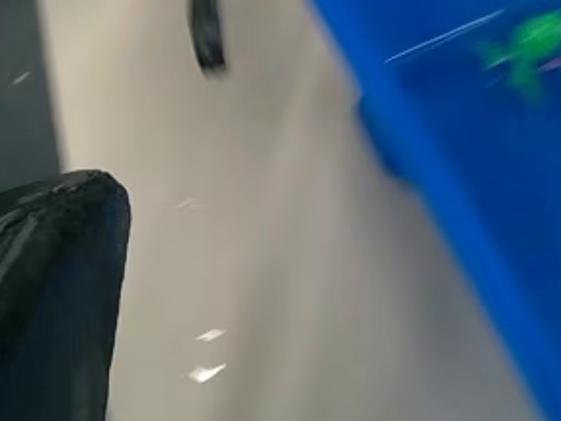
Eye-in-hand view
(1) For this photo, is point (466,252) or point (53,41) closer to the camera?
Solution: Point (466,252) is closer.
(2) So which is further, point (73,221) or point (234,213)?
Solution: Point (234,213) is farther.
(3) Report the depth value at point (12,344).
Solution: Roughly 64 mm.
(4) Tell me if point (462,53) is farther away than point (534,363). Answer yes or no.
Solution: Yes.
